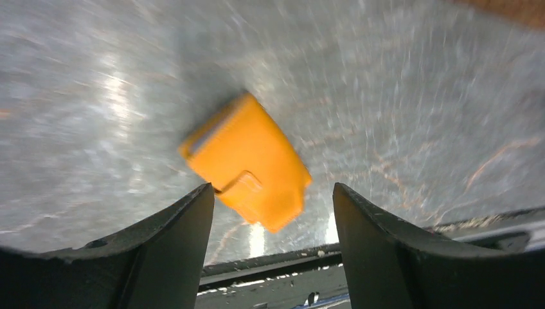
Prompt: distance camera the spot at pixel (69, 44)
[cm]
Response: About 18.3cm.

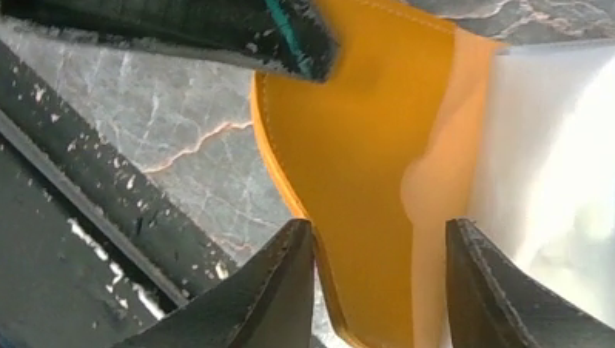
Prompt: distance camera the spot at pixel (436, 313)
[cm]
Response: About 18.5cm.

